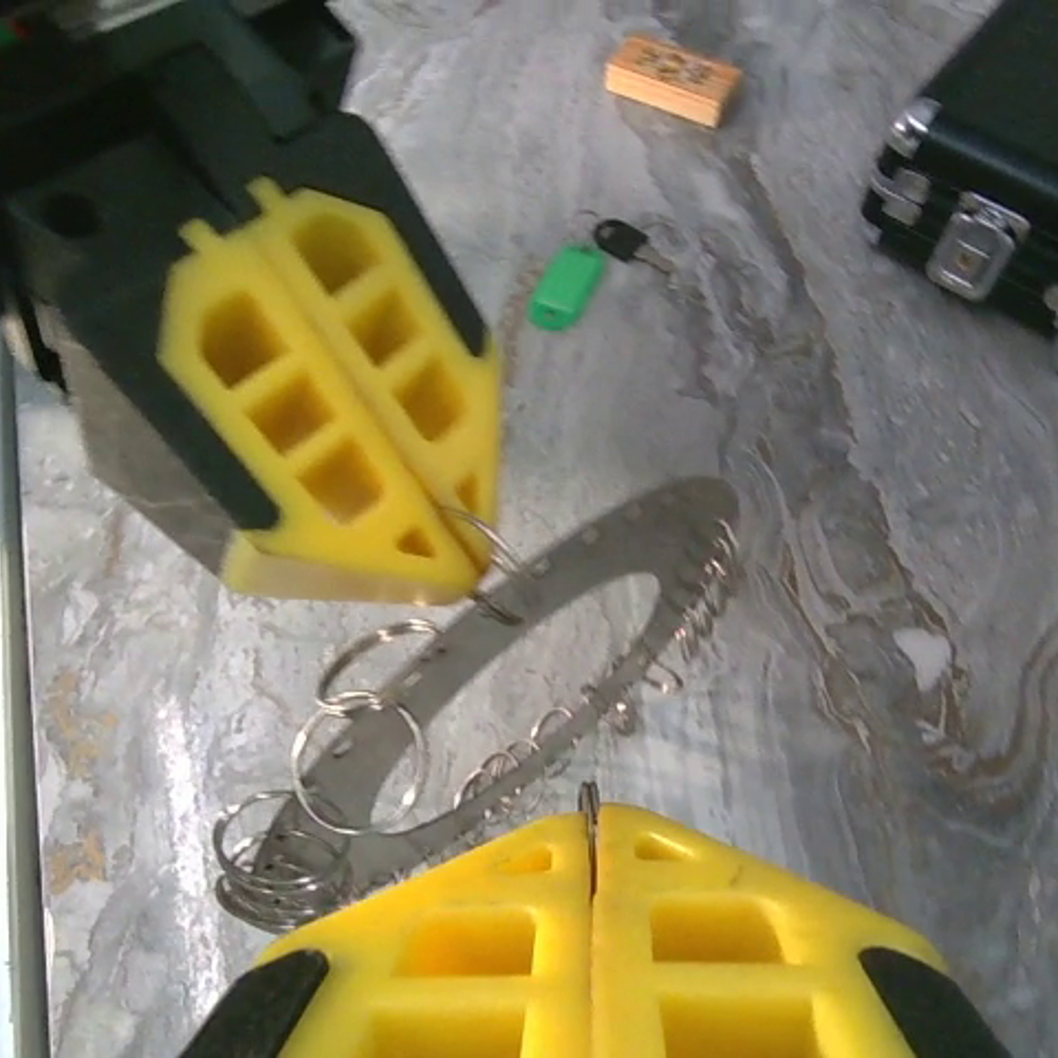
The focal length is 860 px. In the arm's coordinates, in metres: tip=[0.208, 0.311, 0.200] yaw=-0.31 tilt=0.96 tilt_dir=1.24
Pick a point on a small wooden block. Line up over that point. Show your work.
Small wooden block: at (651, 71)
Spot straight below the gripper: (574, 958)
Gap right in the picture ≈ 0.040 m
Gap up in the picture ≈ 0.380 m
Picture right, in the arm's axes = (cos(yaw), sin(yaw)) = (cos(-0.31), sin(-0.31)) = (0.952, -0.305)
Picture up, in the arm's axes = (-sin(yaw), cos(yaw)) = (0.305, 0.952)
Move = gap right · picture right + gap up · picture up = 0.040 · (0.952, -0.305) + 0.380 · (0.305, 0.952) = (0.154, 0.350) m
Goal = tip + move = (0.208, 0.311) + (0.154, 0.350) = (0.362, 0.661) m
Distance to move = √(0.154² + 0.350²) = 0.382 m
Lined up before the move (within 0.02 m)? 0.382 ≥ 0.02, so no
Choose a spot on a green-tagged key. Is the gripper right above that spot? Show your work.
Green-tagged key: at (563, 296)
Spot straight below the gripper: (574, 958)
Gap right in the picture ≈ -0.003 m
Gap up in the picture ≈ 0.249 m
Picture right, in the arm's axes = (cos(yaw), sin(yaw)) = (cos(-0.31), sin(-0.31)) = (0.952, -0.305)
Picture up, in the arm's axes = (-sin(yaw), cos(yaw)) = (0.305, 0.952)
Move = gap right · picture right + gap up · picture up = -0.003 · (0.952, -0.305) + 0.249 · (0.305, 0.952) = (0.073, 0.238) m
Goal = tip + move = (0.208, 0.311) + (0.073, 0.238) = (0.281, 0.549) m
Distance to move = √(0.073² + 0.238²) = 0.249 m
Lined up (within 0.02 m)? 0.249 ≥ 0.02, so no
